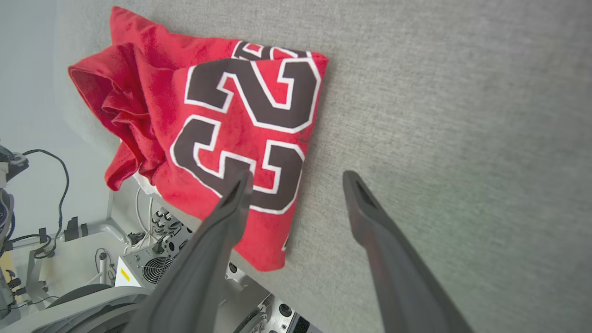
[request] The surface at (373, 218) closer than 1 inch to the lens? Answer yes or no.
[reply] no
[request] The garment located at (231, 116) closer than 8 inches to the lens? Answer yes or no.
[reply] yes
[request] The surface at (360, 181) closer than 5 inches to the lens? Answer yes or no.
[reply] yes
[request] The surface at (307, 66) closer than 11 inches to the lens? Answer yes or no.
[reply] yes
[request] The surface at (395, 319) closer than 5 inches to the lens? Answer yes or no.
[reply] yes
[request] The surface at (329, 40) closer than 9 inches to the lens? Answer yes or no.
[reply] yes
